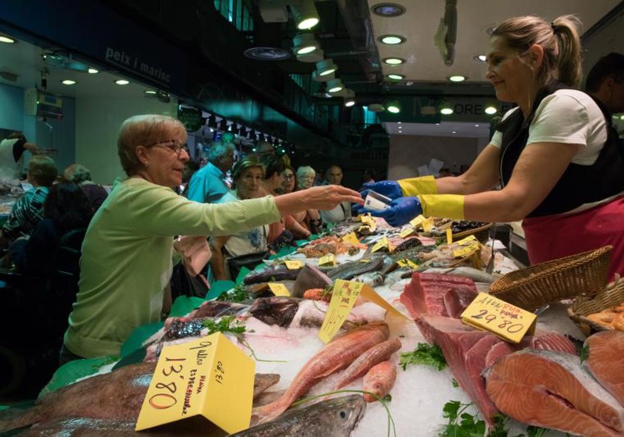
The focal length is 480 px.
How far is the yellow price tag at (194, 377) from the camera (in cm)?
123.1
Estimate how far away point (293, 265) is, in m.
3.615
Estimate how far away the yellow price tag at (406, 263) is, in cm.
349.4
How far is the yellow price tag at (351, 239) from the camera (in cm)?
529.7
